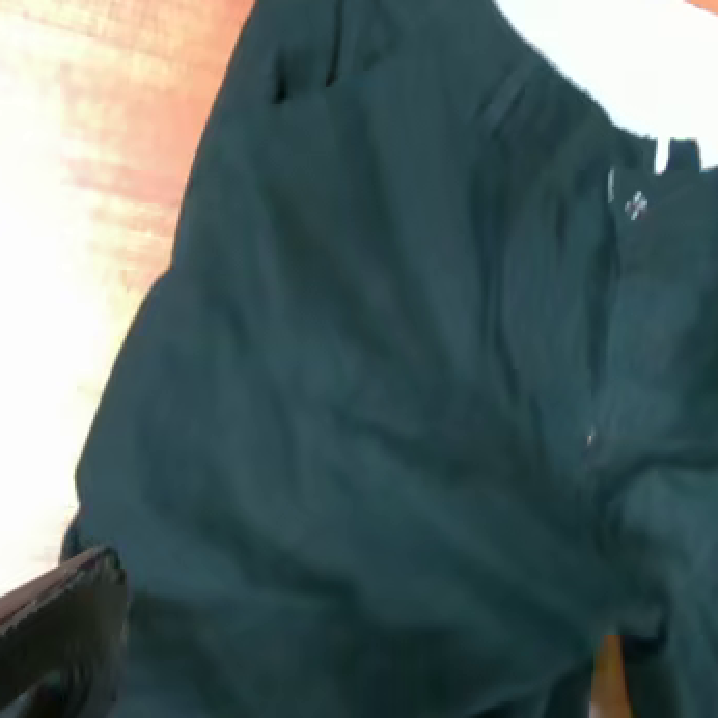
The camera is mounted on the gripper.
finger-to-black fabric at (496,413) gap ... 24.1 cm
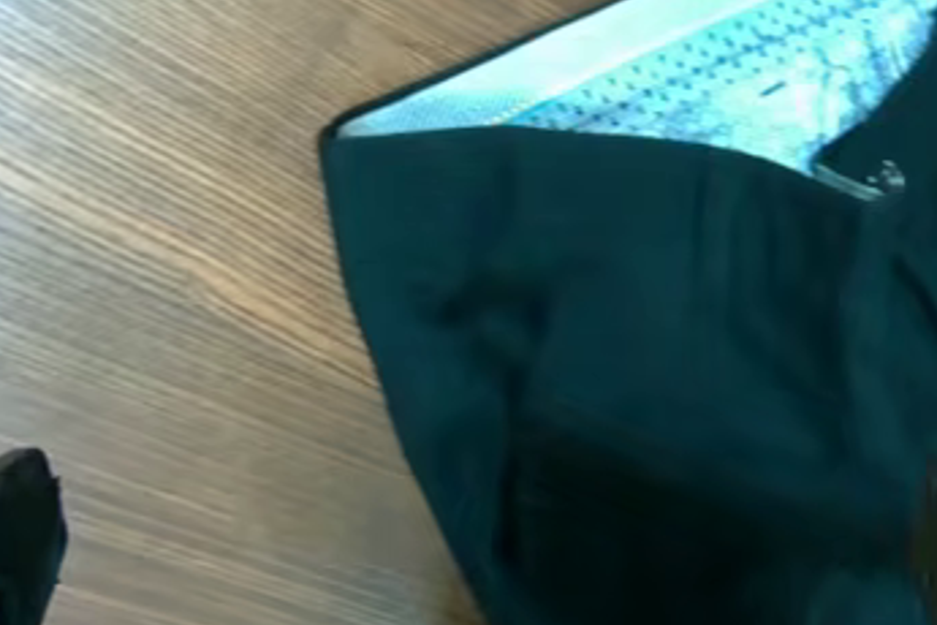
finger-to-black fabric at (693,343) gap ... 22.5 cm
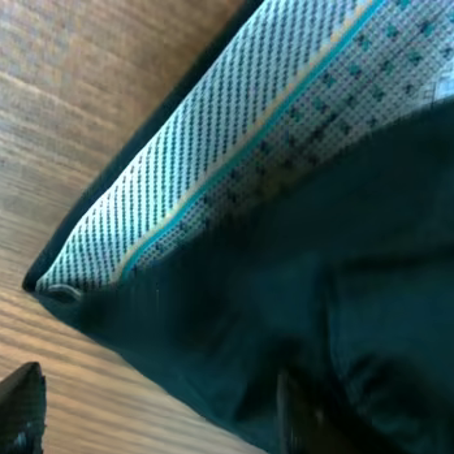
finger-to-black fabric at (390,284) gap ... 8.7 cm
